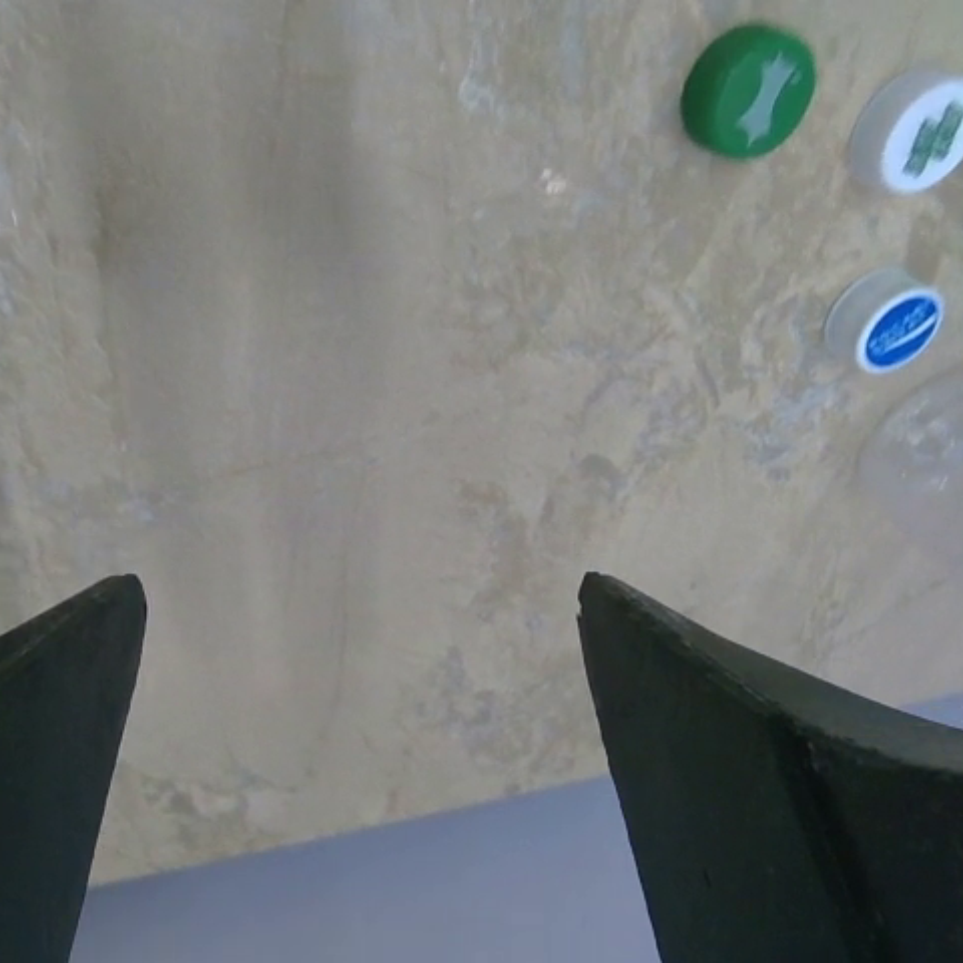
- Excluding the object nearer the left edge of the view, which one remains, the white cap at 919,129 or the green cap at 749,89?
A: the green cap
B: the white cap
- B
- Sweeping your gaze from the left side of the picture, which of the white cap at 919,129 or the green cap at 749,89 would you notice earlier?
A: the green cap
B: the white cap
- A
